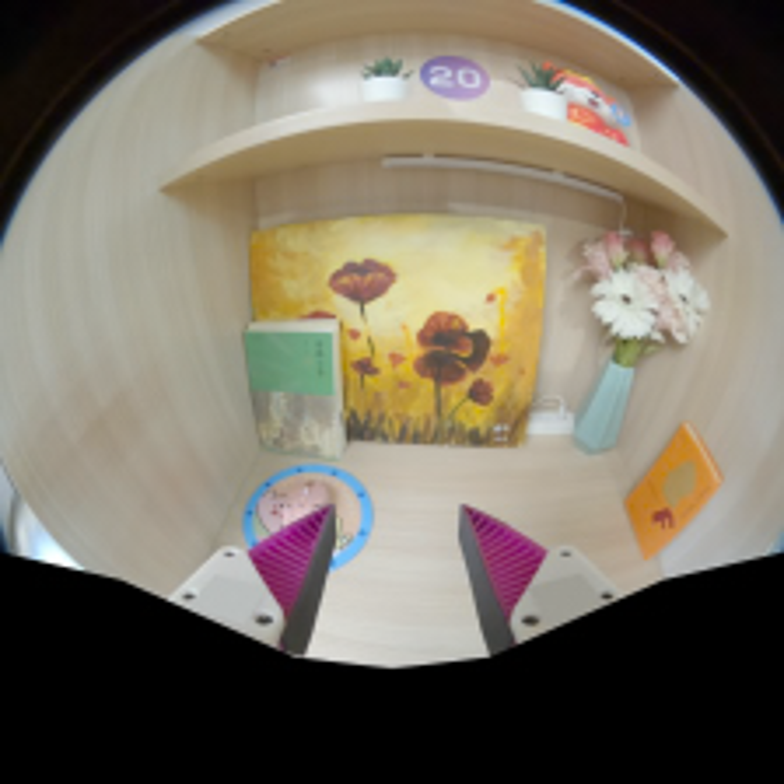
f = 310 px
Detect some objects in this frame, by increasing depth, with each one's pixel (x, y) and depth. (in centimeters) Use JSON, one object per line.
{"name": "light blue vase", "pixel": [600, 421], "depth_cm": 45.3}
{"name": "yellow flower painting", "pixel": [439, 316], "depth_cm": 46.5}
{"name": "green book", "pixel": [295, 369], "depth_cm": 48.9}
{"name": "blue round plate", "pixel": [355, 488], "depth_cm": 49.0}
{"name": "white power strip", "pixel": [551, 414], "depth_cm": 57.2}

